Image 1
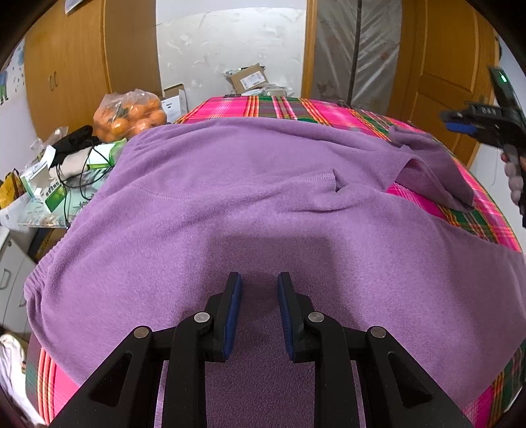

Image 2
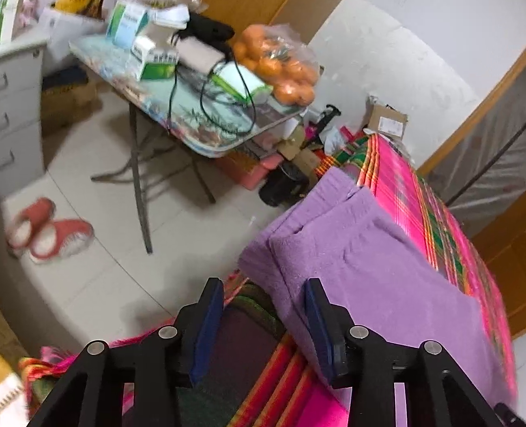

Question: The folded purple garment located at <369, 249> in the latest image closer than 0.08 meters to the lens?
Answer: no

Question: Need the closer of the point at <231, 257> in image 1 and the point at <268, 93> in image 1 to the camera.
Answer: the point at <231, 257> in image 1

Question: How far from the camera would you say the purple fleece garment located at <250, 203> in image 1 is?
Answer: 0.166 meters

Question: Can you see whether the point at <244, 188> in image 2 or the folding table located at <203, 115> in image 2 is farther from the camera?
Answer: the point at <244, 188> in image 2

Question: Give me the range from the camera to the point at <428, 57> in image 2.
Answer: 0.915 meters

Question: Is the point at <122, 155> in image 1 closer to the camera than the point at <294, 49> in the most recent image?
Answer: yes

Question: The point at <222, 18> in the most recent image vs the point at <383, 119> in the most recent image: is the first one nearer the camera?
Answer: yes

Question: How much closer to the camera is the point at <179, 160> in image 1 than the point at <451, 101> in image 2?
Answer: 0.755 meters

